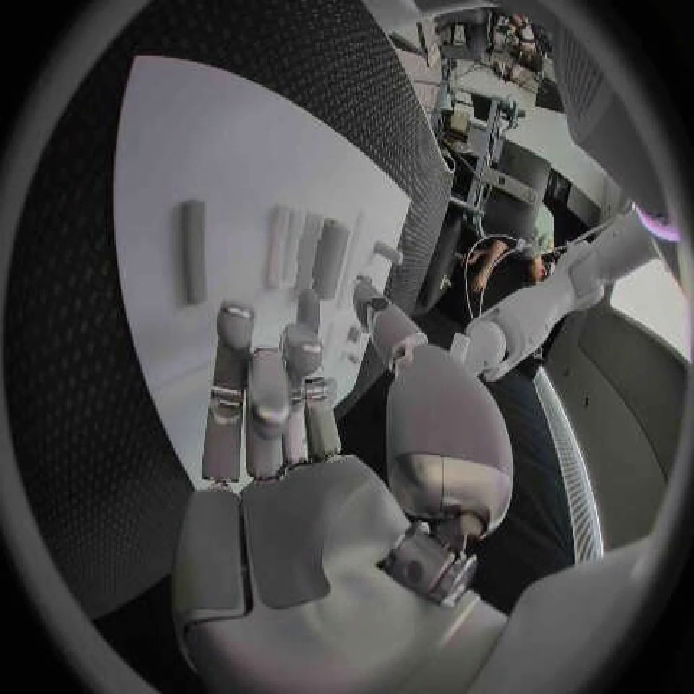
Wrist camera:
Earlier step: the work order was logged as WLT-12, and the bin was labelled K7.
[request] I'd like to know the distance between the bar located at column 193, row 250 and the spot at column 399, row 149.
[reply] 28.4 cm
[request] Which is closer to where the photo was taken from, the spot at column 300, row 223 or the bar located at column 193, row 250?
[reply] the bar located at column 193, row 250
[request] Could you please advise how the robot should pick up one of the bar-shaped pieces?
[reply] Grip it gently across its narrow sides.
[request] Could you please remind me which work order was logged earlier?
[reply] WLT-12
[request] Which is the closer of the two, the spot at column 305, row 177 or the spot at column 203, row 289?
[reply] the spot at column 203, row 289
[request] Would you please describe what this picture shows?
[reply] A fisheye view shows a grey robotic hand reaching over a white surface with several bar-shaped pieces on it, with another robot arm and a cluttered workspace in the background.
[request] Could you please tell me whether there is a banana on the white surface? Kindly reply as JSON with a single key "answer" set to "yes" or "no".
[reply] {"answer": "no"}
